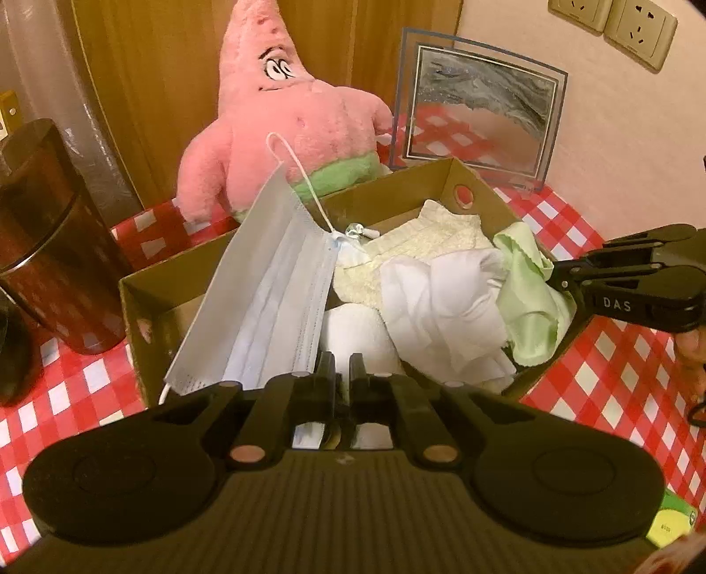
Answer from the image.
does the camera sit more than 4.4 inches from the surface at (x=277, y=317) Yes.
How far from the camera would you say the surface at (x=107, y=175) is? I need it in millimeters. It's roughly 928 millimeters from the lens.
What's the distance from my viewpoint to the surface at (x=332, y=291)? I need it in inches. It's about 10.6 inches away.
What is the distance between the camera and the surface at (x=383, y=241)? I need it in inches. The camera is 11.0 inches from the surface at (x=383, y=241).
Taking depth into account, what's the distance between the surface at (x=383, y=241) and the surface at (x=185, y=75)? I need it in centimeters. roughly 25.8 centimeters
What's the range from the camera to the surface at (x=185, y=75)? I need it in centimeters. Around 25.4 centimeters.
